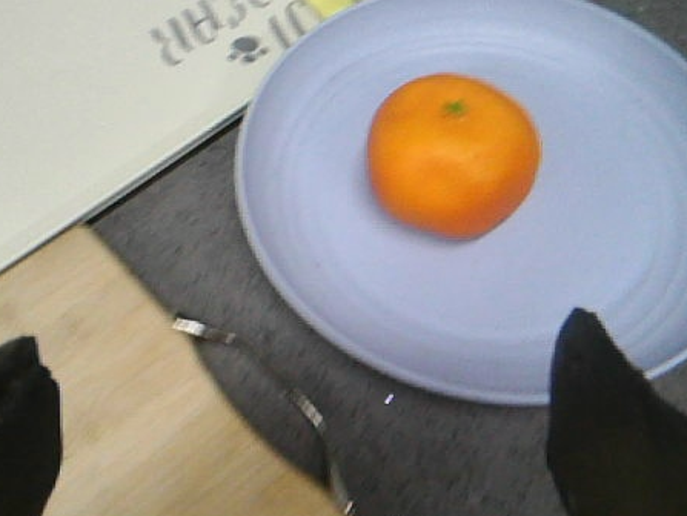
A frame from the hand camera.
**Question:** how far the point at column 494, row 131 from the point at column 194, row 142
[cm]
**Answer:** 14.5 centimeters

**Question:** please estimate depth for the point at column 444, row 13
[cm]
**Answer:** 38.5 centimeters

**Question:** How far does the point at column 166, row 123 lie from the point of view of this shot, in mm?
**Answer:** 375 millimeters

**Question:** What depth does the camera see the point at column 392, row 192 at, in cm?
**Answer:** 31.0 centimeters

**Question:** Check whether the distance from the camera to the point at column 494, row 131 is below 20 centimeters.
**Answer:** Nope

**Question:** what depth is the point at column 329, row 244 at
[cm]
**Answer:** 34.3 centimeters

